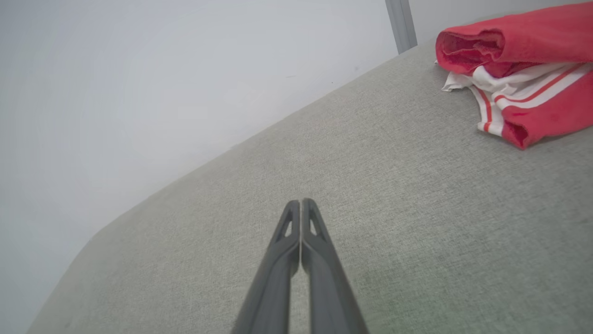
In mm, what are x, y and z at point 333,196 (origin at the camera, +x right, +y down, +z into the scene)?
(36, 29, 225)

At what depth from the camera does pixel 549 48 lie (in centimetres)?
15.8

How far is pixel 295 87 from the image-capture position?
60.6cm

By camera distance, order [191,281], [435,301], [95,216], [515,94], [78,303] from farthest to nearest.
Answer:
[95,216]
[78,303]
[191,281]
[515,94]
[435,301]

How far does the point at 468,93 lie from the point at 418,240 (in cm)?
17.3

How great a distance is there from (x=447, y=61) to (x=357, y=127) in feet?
0.40

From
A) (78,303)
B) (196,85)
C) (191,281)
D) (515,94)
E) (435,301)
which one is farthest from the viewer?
(196,85)

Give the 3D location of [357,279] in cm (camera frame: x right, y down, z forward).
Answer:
(4.5, 8.2, 16.7)

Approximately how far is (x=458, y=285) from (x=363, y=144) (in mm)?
156

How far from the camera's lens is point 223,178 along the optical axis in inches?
14.61

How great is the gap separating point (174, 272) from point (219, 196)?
111mm

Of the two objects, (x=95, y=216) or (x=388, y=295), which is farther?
(x=95, y=216)

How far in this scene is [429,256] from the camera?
0.504 feet

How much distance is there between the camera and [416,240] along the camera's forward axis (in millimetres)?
163

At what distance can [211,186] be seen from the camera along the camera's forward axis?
1.227 feet

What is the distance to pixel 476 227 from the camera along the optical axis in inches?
5.88

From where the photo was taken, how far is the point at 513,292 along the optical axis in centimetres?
12.2

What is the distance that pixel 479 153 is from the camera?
18.0cm

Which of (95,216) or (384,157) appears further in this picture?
(95,216)

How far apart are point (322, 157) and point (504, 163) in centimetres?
16.6

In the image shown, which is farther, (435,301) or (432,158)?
(432,158)

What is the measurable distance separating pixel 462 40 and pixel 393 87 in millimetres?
94

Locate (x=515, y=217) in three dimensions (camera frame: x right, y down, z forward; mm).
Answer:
(140, 32, 141)
